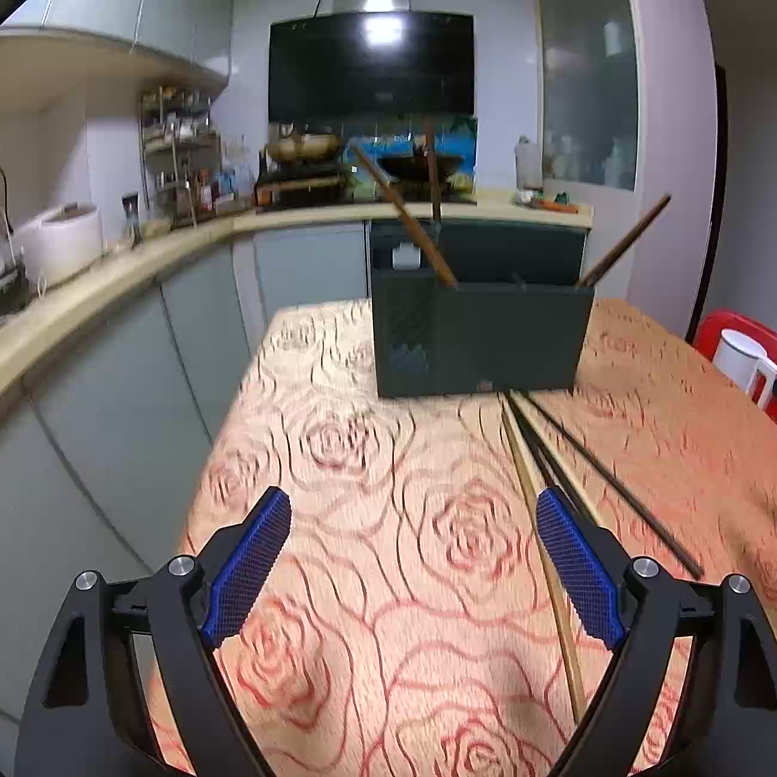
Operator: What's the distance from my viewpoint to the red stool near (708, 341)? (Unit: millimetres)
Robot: 730 millimetres
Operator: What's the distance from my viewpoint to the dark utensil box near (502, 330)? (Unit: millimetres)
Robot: 322 millimetres
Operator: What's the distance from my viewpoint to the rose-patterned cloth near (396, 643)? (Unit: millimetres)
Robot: 168 millimetres
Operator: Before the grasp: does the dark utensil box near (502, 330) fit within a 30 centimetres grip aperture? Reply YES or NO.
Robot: YES
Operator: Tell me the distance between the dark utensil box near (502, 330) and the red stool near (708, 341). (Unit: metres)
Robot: 0.819 metres
